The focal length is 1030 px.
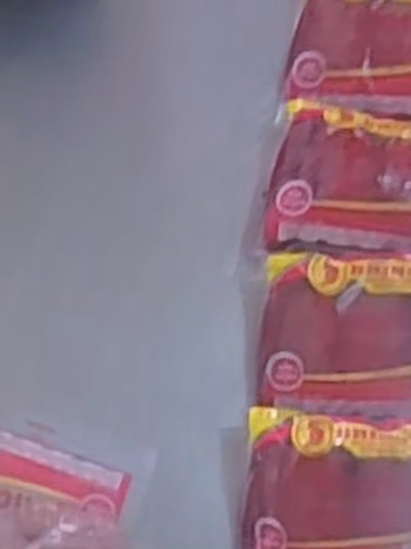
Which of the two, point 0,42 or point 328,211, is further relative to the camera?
point 0,42

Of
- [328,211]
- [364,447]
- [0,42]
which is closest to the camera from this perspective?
[364,447]

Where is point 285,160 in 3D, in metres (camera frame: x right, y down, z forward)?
(0.049, -0.070, 0.649)

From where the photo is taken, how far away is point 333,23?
0.68 m

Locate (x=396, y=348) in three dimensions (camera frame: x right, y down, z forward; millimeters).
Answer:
(110, 43, 601)

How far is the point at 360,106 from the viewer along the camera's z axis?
2.212 ft

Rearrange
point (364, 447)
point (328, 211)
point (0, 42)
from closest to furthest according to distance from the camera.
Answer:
point (364, 447) < point (328, 211) < point (0, 42)

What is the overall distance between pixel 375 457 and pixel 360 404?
1.70 inches

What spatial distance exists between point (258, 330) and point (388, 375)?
0.268ft

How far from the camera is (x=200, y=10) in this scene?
721 mm

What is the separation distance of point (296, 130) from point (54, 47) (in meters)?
0.19

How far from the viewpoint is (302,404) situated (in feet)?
2.00

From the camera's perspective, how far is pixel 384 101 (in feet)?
2.20

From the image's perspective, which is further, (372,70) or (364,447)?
(372,70)

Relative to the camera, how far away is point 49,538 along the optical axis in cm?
54.2

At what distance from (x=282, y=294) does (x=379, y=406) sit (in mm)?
86

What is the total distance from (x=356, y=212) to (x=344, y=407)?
0.12 m

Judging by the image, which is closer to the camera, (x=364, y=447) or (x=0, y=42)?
(x=364, y=447)

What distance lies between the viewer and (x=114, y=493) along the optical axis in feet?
1.98

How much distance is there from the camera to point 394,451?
568 mm

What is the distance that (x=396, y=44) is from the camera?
66.9 cm

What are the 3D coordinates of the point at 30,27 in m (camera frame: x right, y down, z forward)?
(-0.121, -0.170, 0.721)

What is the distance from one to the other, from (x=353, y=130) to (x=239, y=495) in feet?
0.77
